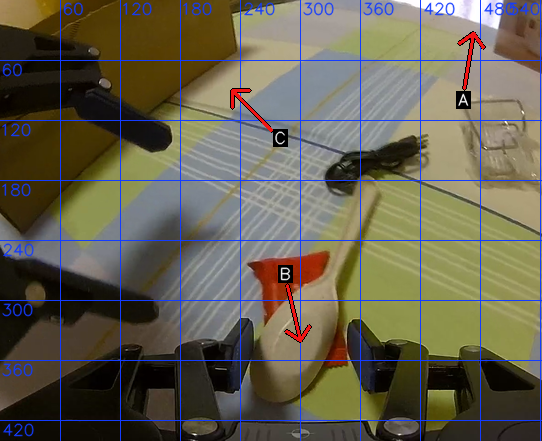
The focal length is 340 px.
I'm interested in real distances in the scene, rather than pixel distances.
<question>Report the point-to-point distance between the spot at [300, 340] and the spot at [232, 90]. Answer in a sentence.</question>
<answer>The direct distance between the spot at [300, 340] and the spot at [232, 90] works out to 290 mm.</answer>
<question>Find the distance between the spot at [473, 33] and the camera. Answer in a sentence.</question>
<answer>In this image, the depth of the spot at [473, 33] is roughly 413 mm.</answer>
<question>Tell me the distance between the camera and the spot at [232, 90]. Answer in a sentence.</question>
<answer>In this image, the depth of the spot at [232, 90] is roughly 346 mm.</answer>
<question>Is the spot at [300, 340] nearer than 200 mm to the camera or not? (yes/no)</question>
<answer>Yes.</answer>
